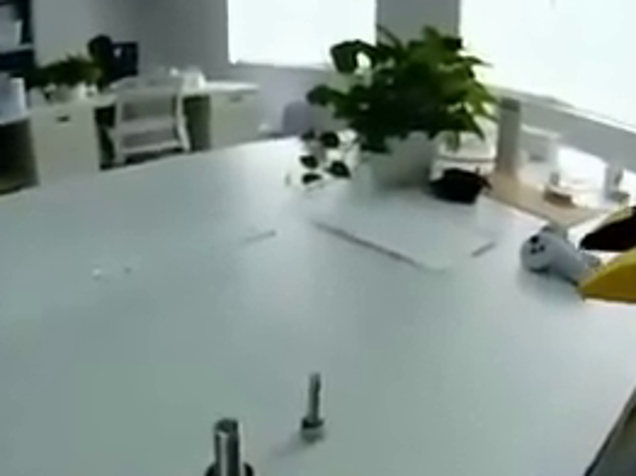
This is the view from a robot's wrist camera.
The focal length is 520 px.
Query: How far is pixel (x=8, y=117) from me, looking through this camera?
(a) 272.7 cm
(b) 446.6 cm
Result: (a)
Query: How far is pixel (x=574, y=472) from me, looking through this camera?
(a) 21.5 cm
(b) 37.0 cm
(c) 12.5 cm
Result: (b)
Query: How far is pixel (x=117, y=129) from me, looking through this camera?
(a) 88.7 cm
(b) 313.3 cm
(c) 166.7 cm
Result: (b)
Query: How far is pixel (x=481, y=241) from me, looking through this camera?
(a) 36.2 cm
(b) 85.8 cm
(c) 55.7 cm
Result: (b)
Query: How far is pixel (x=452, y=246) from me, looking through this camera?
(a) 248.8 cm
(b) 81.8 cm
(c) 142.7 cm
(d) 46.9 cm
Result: (b)
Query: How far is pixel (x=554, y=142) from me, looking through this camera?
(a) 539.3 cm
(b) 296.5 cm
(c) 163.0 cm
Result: (c)
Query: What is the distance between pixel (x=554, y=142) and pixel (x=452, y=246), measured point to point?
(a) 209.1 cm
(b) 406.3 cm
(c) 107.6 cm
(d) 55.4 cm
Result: (c)
